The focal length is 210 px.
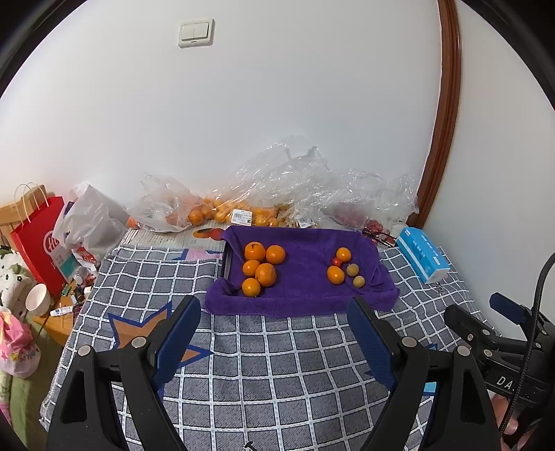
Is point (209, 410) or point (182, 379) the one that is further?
point (182, 379)

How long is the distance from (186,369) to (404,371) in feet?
0.927

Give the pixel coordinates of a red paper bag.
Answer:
[37, 239]

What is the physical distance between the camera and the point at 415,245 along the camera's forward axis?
0.450 metres

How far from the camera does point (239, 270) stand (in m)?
0.409

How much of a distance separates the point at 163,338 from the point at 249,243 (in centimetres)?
36.4

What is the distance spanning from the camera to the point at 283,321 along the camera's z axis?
1.091 feet

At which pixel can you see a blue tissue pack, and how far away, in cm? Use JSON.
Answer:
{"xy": [421, 253], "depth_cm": 43.2}

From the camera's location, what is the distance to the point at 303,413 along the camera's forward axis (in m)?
0.208

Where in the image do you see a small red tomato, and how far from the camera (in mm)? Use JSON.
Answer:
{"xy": [336, 261], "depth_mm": 436}

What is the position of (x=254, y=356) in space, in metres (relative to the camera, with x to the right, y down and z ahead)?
(-0.028, 0.168, 0.279)

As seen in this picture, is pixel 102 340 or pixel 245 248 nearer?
pixel 102 340

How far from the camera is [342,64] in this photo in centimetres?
40.2

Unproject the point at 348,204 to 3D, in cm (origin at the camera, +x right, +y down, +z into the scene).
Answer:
(17.8, -8.7, 48.9)

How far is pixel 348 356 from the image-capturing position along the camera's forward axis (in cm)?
28.7

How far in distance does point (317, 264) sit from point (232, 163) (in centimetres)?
34.8

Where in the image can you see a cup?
(36,298)

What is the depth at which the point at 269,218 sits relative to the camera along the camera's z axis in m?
0.536

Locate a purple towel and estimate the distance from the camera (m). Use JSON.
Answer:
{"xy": [301, 284], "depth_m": 0.402}

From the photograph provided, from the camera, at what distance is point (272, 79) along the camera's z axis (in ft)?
1.389

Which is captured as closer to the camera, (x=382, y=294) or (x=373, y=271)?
(x=382, y=294)

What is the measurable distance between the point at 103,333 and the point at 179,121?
51.3 centimetres
